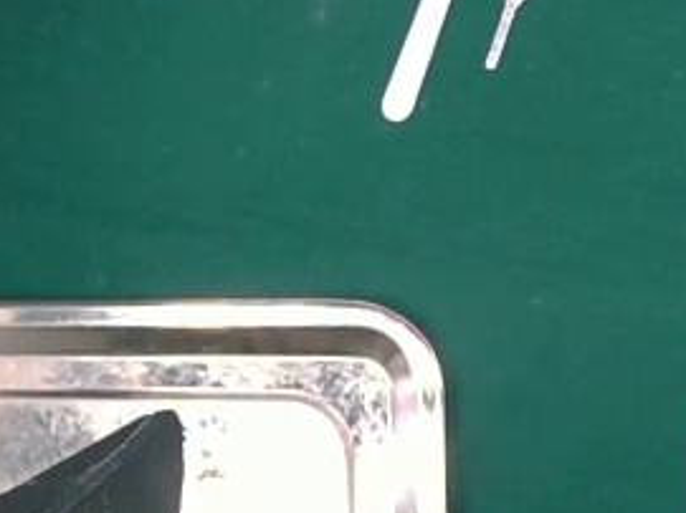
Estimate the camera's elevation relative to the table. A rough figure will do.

Approx. 36 cm

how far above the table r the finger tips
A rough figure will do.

Approx. 21 cm

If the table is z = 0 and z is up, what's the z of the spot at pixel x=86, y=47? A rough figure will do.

Approx. 0 cm

